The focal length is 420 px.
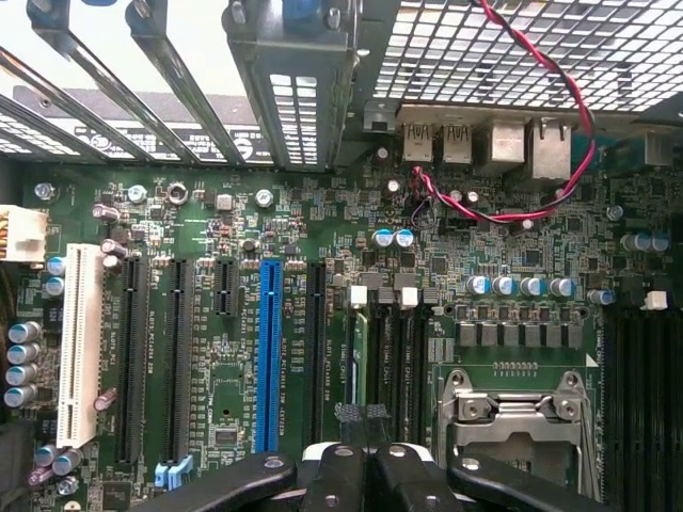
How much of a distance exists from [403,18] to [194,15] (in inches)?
2.13

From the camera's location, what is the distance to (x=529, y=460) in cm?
19.5

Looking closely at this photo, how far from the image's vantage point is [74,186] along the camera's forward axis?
0.632 feet

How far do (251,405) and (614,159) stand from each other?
0.687 ft

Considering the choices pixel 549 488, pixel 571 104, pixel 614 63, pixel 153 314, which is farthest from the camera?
pixel 153 314

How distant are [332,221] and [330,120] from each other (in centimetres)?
7.0

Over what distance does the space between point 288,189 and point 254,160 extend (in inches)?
0.80

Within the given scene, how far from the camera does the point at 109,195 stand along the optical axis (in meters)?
0.193

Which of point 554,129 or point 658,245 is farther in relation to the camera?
point 658,245

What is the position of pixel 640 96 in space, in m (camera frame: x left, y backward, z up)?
(-0.112, -0.156, 0.062)

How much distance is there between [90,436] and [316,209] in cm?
14.2

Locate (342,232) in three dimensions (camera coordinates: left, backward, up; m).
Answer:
(-0.001, -0.198, 0.014)

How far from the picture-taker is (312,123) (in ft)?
0.449

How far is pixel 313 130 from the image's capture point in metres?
0.144

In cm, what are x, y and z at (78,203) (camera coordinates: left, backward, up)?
(12.1, -19.2, 2.7)

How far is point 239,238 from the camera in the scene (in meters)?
0.196

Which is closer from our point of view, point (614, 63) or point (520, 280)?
point (614, 63)

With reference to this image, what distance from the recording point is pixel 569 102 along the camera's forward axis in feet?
0.533

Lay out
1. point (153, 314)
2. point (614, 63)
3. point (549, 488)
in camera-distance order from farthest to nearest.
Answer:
point (153, 314) → point (614, 63) → point (549, 488)

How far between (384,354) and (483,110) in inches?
4.45

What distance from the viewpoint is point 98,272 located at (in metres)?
0.185

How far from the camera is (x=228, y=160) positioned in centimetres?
18.6

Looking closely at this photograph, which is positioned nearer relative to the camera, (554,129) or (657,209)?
(554,129)
